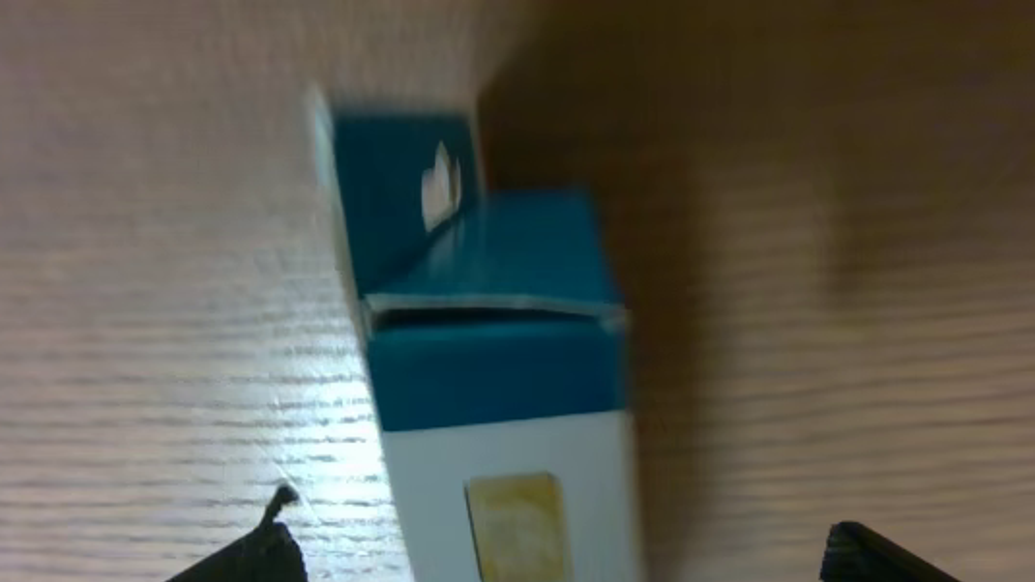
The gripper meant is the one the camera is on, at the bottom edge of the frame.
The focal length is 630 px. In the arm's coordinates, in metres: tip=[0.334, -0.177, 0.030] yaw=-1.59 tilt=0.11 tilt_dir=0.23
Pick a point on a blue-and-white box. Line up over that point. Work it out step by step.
Blue-and-white box: at (488, 306)
Where the gripper would land: (563, 442)
Offset right in the image ≈ -0.004 m
Offset up in the image ≈ 0.051 m
Image right, in the arm's axes = (cos(yaw), sin(yaw)) = (cos(-1.59), sin(-1.59)) = (-0.019, -1.000)
Image up, in the arm's axes = (-sin(yaw), cos(yaw)) = (1.000, -0.019)
Move = offset right * image right + offset up * image up = -0.004 * (-0.019, -1.000) + 0.051 * (1.000, -0.019) = (0.051, 0.003) m
New position = tip + move = (0.334, -0.177) + (0.051, 0.003) = (0.385, -0.174) m
Distance to move = sqrt(0.051^2 + 0.003^2) = 0.051 m
Lined up to begin with (within 0.02 m)? 0.051 >= 0.02, so no
